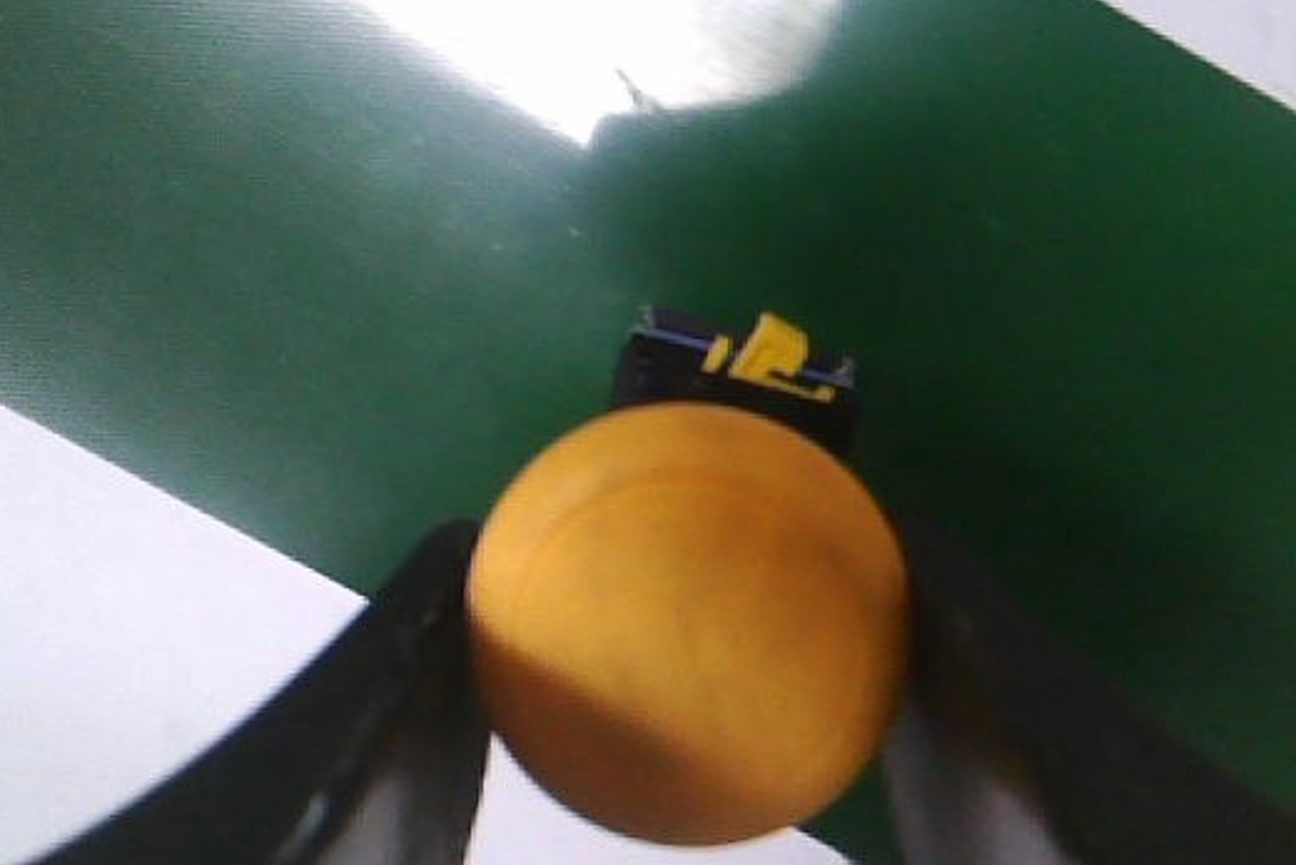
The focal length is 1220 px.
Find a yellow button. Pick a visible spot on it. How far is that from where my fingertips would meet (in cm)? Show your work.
Where the fingertips would meet: at (711, 616), depth ≈ 11.7 cm
Yellow button: at (691, 589), depth ≈ 9.1 cm
Ahead = object depth - fingertip depth = 9.1 - 11.7 = -2.6 cm
Right of the fingertips ≈ -0.2 cm
Down from the fingertips ≈ -0.9 cm
Straight-line distance = sqrt(ahead^2 + right^2 + down^2) = sqrt((-2.6)^2 + (-0.2)^2 + (-0.9)^2) = 2.8 cm
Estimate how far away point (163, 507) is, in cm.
28.9
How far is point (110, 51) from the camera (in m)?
0.205
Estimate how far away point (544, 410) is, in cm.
20.8
